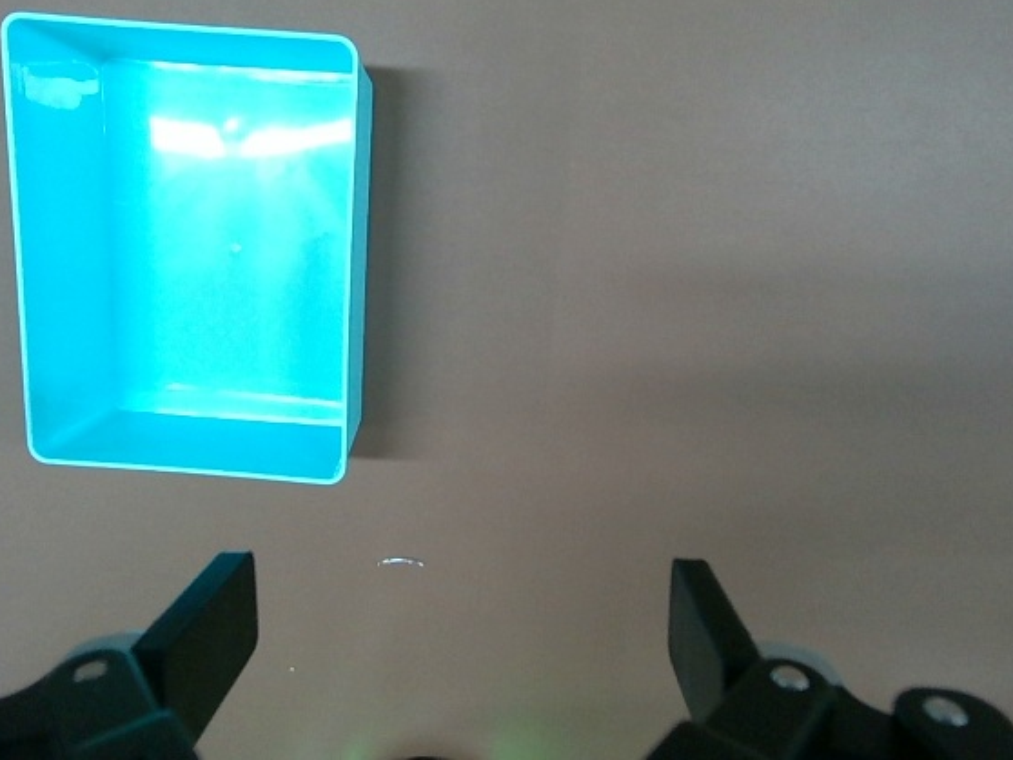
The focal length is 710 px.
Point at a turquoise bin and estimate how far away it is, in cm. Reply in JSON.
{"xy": [189, 160], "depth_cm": 58.1}
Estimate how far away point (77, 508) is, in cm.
63.9
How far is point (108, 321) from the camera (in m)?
0.595
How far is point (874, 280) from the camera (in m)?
0.601
